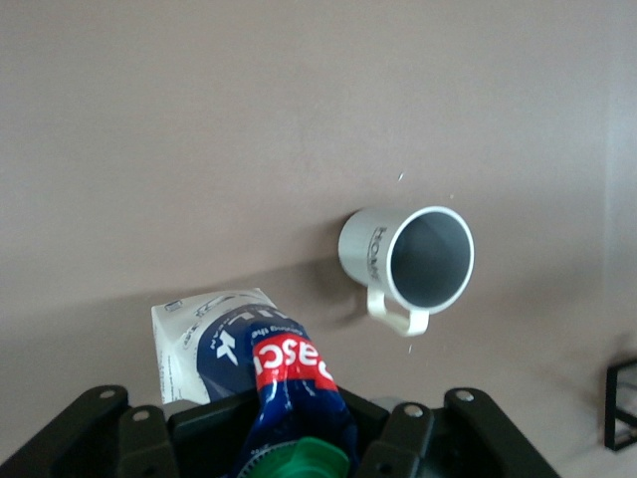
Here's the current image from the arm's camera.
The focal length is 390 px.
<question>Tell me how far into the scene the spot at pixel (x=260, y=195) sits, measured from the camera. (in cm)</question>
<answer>33.8 cm</answer>
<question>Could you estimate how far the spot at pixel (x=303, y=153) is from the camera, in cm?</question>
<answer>34.7 cm</answer>
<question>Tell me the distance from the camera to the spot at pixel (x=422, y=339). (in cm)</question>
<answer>42.0 cm</answer>
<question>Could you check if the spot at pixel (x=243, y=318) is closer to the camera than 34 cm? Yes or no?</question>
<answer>Yes</answer>
